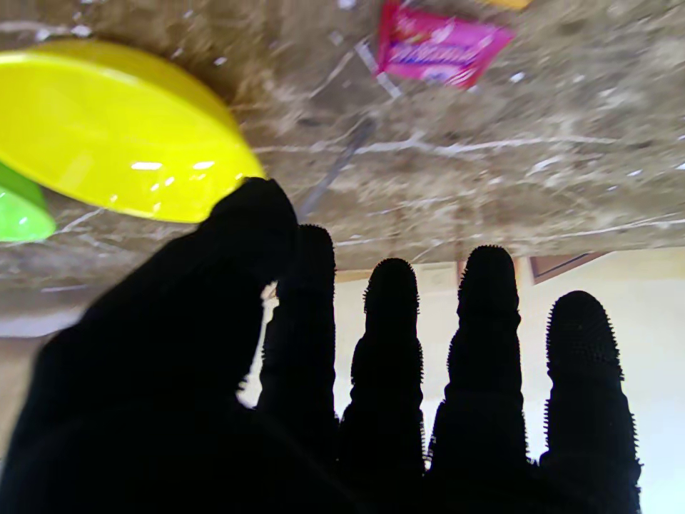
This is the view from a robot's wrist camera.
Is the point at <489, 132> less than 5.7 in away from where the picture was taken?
no
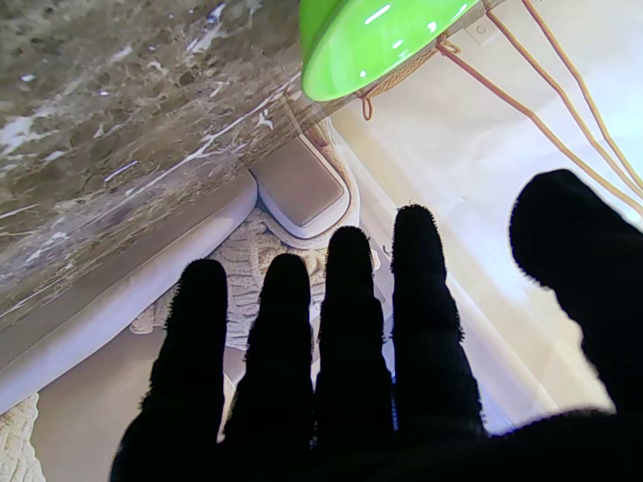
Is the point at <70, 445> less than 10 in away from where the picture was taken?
no
